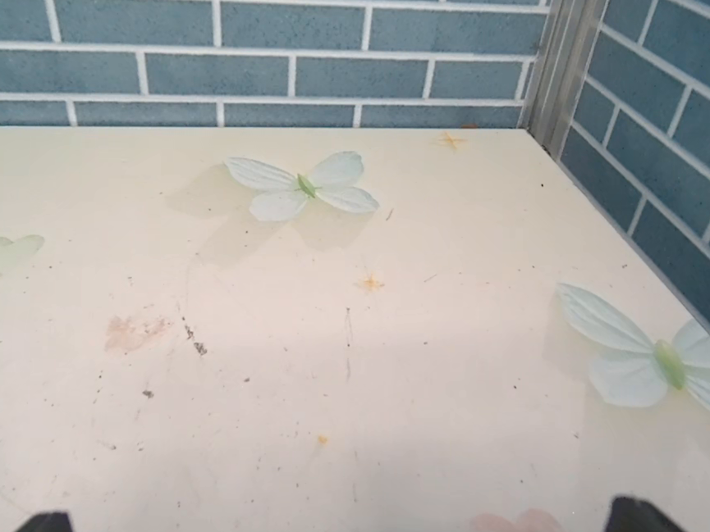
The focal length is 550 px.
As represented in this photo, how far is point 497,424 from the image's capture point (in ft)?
0.880

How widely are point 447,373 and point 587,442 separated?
0.220 feet

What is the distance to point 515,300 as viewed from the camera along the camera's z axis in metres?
0.336

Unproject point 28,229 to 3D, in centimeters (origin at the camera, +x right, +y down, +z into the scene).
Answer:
(-20.2, -2.1, 32.9)

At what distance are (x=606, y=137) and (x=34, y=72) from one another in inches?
18.91

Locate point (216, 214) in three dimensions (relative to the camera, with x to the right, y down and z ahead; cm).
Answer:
(-9.3, -3.3, 36.5)

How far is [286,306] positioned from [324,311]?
0.069ft

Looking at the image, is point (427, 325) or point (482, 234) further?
point (482, 234)

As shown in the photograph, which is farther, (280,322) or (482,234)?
(482,234)

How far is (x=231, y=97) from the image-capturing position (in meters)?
0.459

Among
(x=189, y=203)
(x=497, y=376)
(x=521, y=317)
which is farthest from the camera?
(x=189, y=203)

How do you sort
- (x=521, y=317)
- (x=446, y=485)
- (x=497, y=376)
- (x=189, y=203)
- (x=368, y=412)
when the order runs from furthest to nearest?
(x=189, y=203) → (x=521, y=317) → (x=497, y=376) → (x=368, y=412) → (x=446, y=485)

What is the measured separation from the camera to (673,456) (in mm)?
269

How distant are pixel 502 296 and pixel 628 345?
0.069 m

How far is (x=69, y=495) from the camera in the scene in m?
0.212

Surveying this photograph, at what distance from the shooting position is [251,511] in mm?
220

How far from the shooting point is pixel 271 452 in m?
0.241

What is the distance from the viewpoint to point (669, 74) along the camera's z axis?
0.410 meters

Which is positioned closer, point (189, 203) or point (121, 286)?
point (121, 286)

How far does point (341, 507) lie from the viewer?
0.746 ft

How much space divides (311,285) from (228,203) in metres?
0.095

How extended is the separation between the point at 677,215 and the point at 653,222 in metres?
0.028

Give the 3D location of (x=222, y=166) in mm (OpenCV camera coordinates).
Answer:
(-101, -71, 411)
